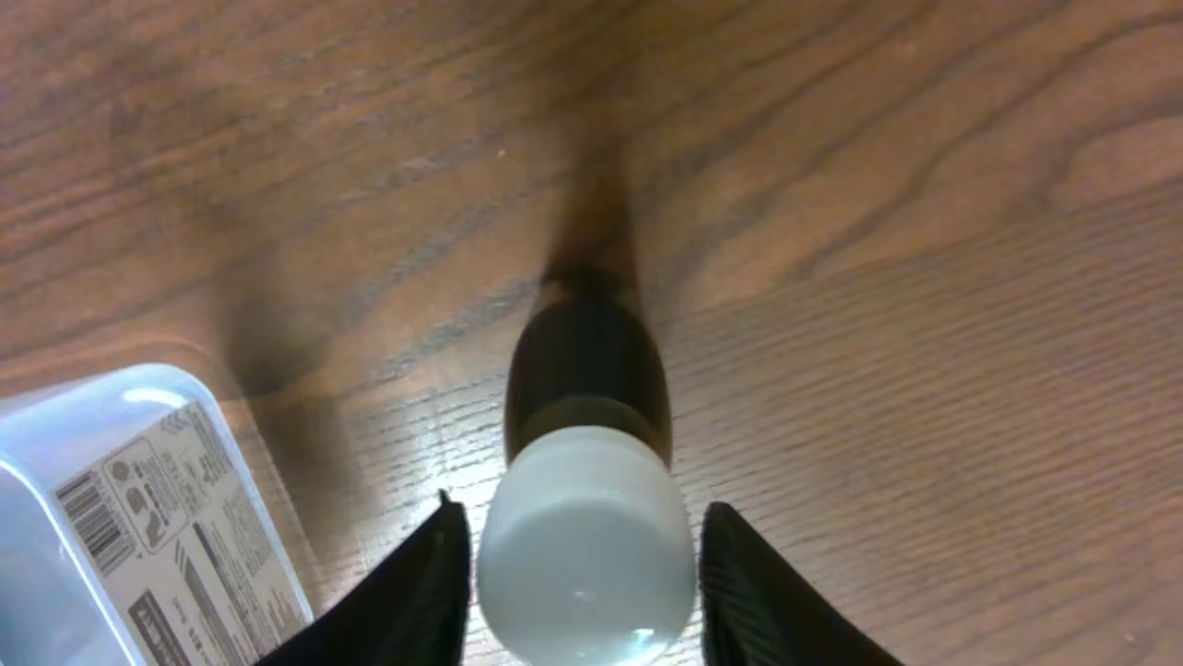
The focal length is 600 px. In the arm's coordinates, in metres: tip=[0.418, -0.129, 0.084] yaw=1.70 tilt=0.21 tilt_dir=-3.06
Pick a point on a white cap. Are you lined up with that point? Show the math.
White cap: pixel (585, 563)
Where the gripper would land: (584, 550)
Error right in the picture ≈ 0.000 m
Error up in the picture ≈ 0.009 m (measured parallel to the ground, though from here the point appears below the landing spot)
Picture right, in the arm's axes = (cos(yaw), sin(yaw)) = (cos(1.70), sin(1.70)) = (-0.129, 0.992)
Picture up, in the arm's axes = (-sin(yaw), cos(yaw)) = (-0.992, -0.129)
Move = error right × picture right + error up × picture up = 0.000 × (-0.129, 0.992) + 0.009 × (-0.992, -0.129) = (-0.009, -0.001) m
Target = tip + move = (0.418, -0.129) + (-0.009, -0.001) = (0.409, -0.130) m
Length of the move = √((-0.009)² + (-0.001)²) = 0.009 m
Lined up (within 0.02 m)? 0.009 < 0.02, so yes
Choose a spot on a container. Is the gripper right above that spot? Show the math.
Container: pixel (150, 576)
Where the gripper would land: (584, 550)
Error right in the picture ≈ -0.103 m
Error up in the picture ≈ -0.034 m
Picture right, in the arm's axes = (cos(yaw), sin(yaw)) = (cos(1.70), sin(1.70)) = (-0.129, 0.992)
Picture up, in the arm's axes = (-sin(yaw), cos(yaw)) = (-0.992, -0.129)
Move = error right × picture right + error up × picture up = -0.103 × (-0.129, 0.992) + (-0.034) × (-0.992, -0.129) = (0.047, -0.098) m
Target = tip + move = (0.418, -0.129) + (0.047, -0.098) = (0.465, -0.227) m
Length of the move = √(0.047² + (-0.098)²) = 0.109 m
Lined up (within 0.02 m)? 0.109 ≥ 0.02, so no
